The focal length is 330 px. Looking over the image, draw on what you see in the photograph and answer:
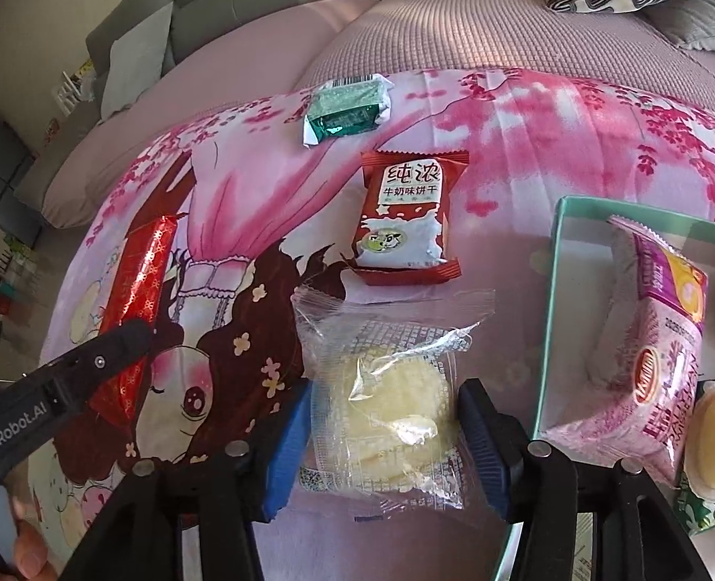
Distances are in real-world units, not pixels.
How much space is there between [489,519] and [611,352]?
8.1 cm

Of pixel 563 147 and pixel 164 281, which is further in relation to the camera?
pixel 164 281

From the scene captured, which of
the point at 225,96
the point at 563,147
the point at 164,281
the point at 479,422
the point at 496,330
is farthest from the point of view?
the point at 225,96

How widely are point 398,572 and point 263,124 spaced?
0.350 metres

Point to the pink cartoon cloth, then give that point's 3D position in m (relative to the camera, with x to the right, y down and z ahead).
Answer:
(511, 162), at (0.090, -0.078, 0.172)

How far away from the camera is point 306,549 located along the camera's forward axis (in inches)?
4.64

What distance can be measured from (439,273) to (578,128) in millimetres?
152

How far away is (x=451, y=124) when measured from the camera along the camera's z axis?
20.2 cm

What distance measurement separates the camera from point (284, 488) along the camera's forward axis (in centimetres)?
7.6

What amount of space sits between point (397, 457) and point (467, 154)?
15.6 cm

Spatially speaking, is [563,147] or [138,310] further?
[563,147]

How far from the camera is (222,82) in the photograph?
1.497 ft

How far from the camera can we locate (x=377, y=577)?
0.103 meters

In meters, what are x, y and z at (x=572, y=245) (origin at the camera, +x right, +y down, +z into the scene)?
(0.104, -0.023, 0.136)

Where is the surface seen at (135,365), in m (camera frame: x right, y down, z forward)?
(-0.114, 0.037, 0.137)

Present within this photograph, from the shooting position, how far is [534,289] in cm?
13.7

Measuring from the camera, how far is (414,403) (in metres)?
0.102

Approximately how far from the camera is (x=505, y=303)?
0.139 metres

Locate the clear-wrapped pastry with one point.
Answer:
[385, 403]
